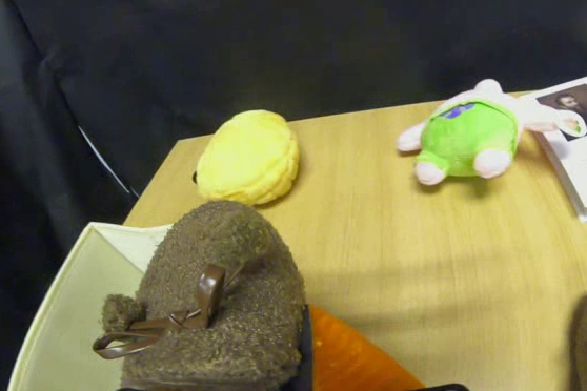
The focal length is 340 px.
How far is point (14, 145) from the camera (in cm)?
65.3
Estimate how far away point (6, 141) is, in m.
0.635
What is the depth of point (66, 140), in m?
0.793
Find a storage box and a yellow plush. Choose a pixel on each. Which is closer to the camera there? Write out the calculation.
Storage box: at (64, 381), depth ≈ 20.2 cm
Yellow plush: at (251, 155), depth ≈ 47.3 cm
Depths: 20.2 < 47.3
Closer: storage box
